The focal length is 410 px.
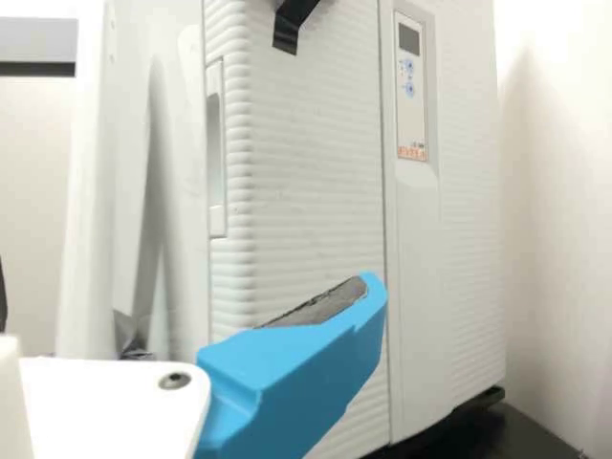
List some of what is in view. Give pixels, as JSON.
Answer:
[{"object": "recessed handle", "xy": [215, 142]}, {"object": "ribbed door", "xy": [306, 201]}]

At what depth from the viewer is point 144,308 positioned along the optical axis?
0.327m

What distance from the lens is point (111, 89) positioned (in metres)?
0.300

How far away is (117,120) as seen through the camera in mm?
302

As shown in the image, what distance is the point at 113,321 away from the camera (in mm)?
289

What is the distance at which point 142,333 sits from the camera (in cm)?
33.0
